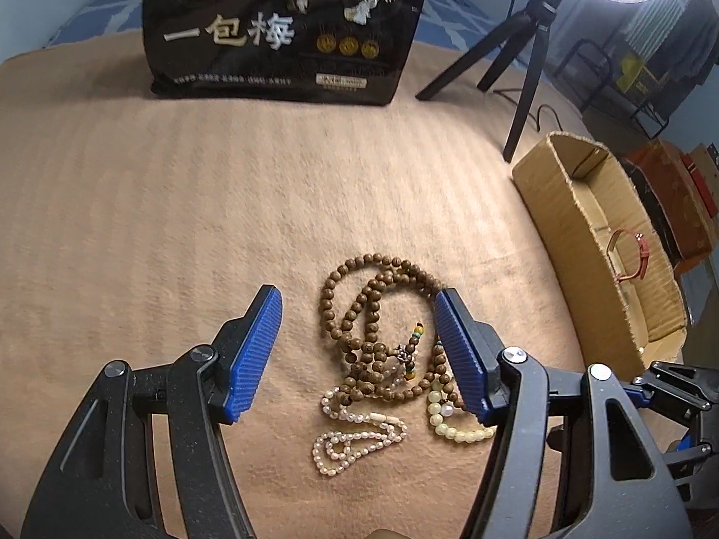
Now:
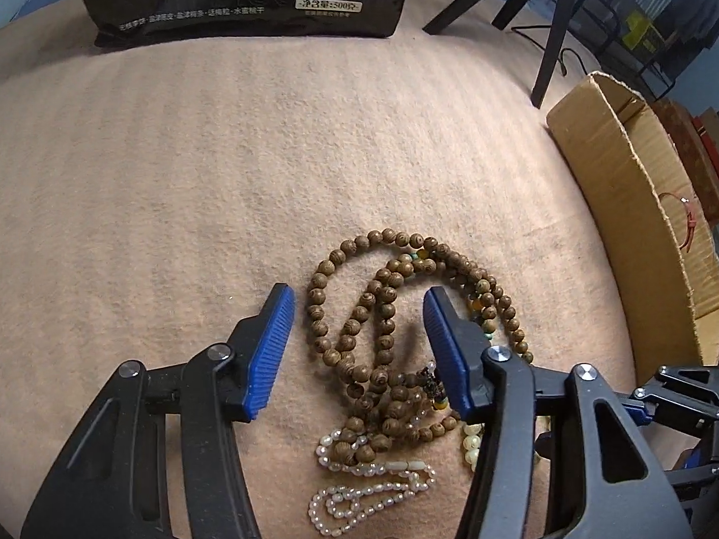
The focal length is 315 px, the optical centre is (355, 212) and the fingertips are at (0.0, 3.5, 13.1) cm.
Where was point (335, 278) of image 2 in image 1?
[340, 283]
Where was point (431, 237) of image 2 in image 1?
[407, 260]
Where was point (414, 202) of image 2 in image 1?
[396, 236]
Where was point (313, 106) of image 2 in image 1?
[328, 164]
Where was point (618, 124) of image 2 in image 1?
[564, 176]
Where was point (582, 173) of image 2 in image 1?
[538, 215]
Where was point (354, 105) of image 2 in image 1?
[357, 164]
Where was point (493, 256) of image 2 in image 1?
[454, 276]
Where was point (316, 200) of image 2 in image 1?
[329, 232]
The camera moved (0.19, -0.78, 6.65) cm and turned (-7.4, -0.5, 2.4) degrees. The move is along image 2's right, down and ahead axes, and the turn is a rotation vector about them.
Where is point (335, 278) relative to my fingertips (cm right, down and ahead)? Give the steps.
In image 1: (340, 283)
Lens distortion: small
Without the rotation = (340, 283) rotated by (7.4, 0.5, -2.4) degrees = (345, 242)
Parallax in y = 242 − 278 = -36 px
Pixels from centre = 242 − 212 = 30 px
Depth = (focal length × move down − pixels from centre × move ahead) ÷ parallax = (315 × (-0.78) − 30 × 6.65) ÷ (-36) = (-245.7 − 199.5) ÷ (-36) = -445.2 ÷ (-36) = 12.4 cm
Right of the camera = (x − centre x) × depth ÷ focal length = (335 − 355) × 12.4 ÷ 315 = -0.8 cm
Down from the camera = (y − centre y) × depth ÷ focal length = (278 − 212) × 12.4 ÷ 315 = 2.6 cm
Offset = (right, down, depth) − fingertips = (-0.8, 2.6, 12.4) − (0.0, 3.5, 13.1) = (-0.8, -0.9, -0.7) cm
Would closing now pinch that exact spot? yes
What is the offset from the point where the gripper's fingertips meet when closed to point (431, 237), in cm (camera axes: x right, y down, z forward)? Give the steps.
In image 1: (407, 260)
Lens distortion: small
Without the rotation = (407, 260) rotated by (7.4, 0.5, -2.4) degrees = (410, 217)
Parallax in x = 410 − 431 = -21 px
Pixels from centre = 410 − 355 = 55 px
Depth = (focal length × move right − pixels from centre × move ahead) ÷ parallax = (315 × 0.19 − 55 × 6.65) ÷ (-21) = (59.85 − 365.75) ÷ (-21) = -305.9 ÷ (-21) = 14.6 cm
Right of the camera = (x − centre x) × depth ÷ focal length = (431 − 355) × 14.6 ÷ 315 = 3.5 cm
Down from the camera = (y − centre y) × depth ÷ focal length = (237 − 212) × 14.6 ÷ 315 = 1.2 cm
Offset = (right, down, depth) − fingertips = (3.5, 1.2, 14.6) − (0.0, 3.5, 13.1) = (3.5, -2.3, 1.5) cm
Would closing now pinch that exact spot? no
